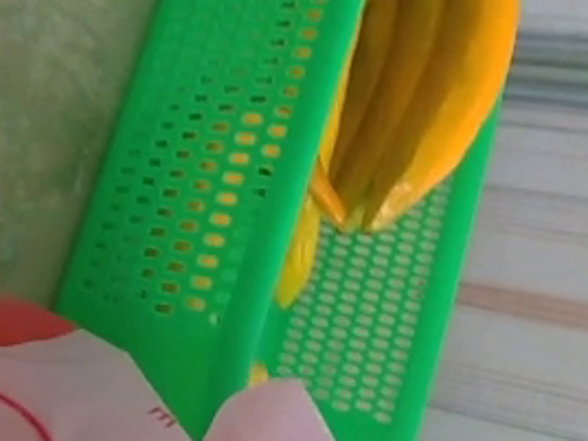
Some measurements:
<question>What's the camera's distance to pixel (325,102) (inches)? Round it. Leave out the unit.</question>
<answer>11</answer>
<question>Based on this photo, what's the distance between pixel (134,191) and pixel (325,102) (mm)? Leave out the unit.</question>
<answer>81</answer>
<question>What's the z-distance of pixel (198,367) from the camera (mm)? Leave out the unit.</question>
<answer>255</answer>
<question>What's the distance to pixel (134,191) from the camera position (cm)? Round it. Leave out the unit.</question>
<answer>31</answer>
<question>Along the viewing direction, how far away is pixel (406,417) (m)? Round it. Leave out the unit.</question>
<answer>0.47</answer>
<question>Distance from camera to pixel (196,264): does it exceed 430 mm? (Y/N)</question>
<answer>N</answer>
